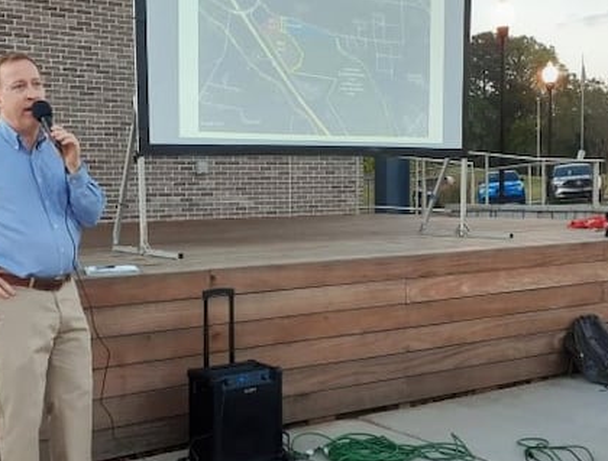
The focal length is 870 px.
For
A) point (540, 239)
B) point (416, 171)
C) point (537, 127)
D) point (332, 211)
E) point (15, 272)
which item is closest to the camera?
point (15, 272)

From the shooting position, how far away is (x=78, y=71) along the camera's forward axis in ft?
29.3

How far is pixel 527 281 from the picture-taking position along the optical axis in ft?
16.5

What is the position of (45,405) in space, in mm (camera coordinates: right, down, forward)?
(-893, 605, 3023)

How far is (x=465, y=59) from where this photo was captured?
580 cm

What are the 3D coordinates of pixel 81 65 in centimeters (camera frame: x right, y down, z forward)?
(-230, -171, 895)

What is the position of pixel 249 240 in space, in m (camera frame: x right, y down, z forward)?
(-0.36, 0.07, 5.70)

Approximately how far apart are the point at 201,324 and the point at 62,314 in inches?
42.5

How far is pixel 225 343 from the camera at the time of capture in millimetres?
3853

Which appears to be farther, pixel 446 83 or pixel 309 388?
pixel 446 83

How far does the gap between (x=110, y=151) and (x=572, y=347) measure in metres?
5.64

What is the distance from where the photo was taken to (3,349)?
264cm

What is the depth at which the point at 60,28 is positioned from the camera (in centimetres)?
881

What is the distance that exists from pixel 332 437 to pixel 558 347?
6.01 feet

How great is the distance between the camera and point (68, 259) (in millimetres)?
2776

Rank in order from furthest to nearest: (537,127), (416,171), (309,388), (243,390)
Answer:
(537,127), (416,171), (309,388), (243,390)

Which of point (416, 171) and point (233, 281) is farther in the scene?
point (416, 171)

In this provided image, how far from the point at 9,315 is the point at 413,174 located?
1182 cm

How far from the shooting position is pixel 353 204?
36.0ft

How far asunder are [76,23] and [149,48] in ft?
16.1

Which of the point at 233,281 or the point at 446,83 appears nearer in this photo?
the point at 233,281

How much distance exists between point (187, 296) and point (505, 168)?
385 inches

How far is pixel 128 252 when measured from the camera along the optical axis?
15.3ft
